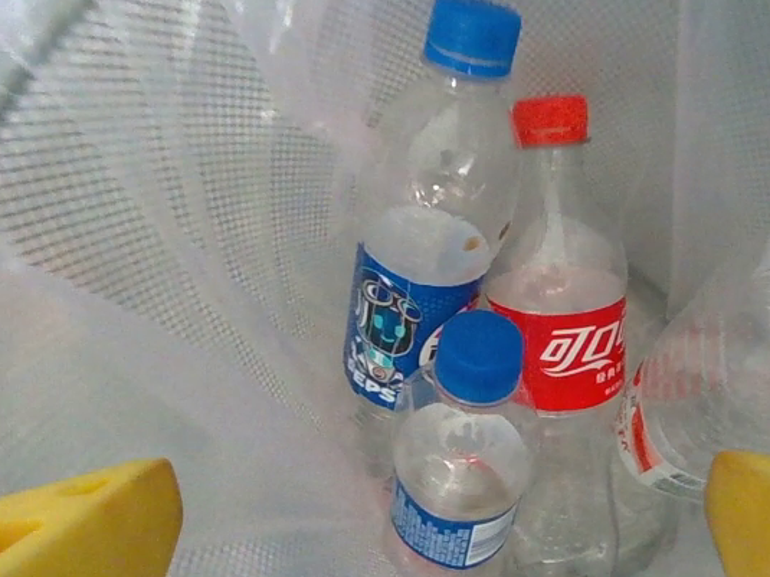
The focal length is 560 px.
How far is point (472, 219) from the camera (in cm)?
21.0
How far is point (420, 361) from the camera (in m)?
0.238
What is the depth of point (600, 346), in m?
0.236
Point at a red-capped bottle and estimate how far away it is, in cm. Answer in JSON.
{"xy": [554, 330], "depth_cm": 23.0}
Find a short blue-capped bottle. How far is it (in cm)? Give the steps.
Location: (458, 478)
Opposite edges: (394, 446), (534, 457)
Size in pixels = √((534 − 394)² + (457 − 446)²) = 140 px
True size ≈ 5.4 cm
Depth = focal length × true size / size in pixels = 560 × 5.4 / 140 = 21.6 cm
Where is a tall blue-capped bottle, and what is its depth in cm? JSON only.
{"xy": [433, 213], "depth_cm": 20.9}
